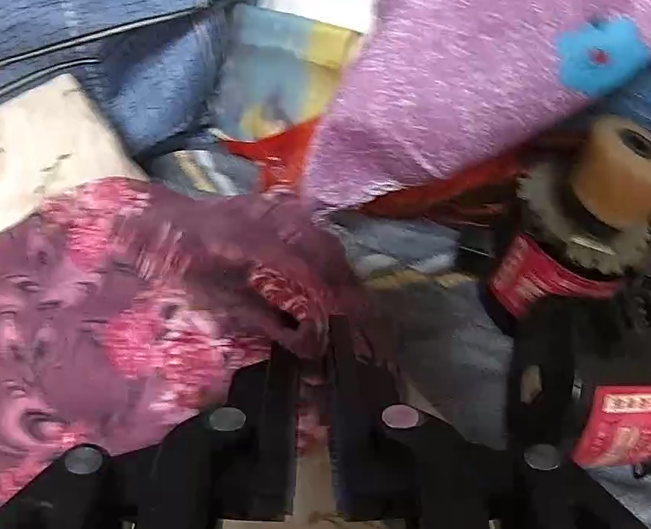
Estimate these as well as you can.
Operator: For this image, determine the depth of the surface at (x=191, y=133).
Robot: 25 cm
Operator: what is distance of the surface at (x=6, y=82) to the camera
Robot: 18 cm
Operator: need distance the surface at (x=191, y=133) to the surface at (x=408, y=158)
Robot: 16 cm
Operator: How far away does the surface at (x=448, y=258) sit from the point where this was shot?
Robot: 19 cm
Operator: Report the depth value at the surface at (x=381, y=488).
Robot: 7 cm
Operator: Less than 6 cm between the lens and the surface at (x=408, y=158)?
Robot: nope
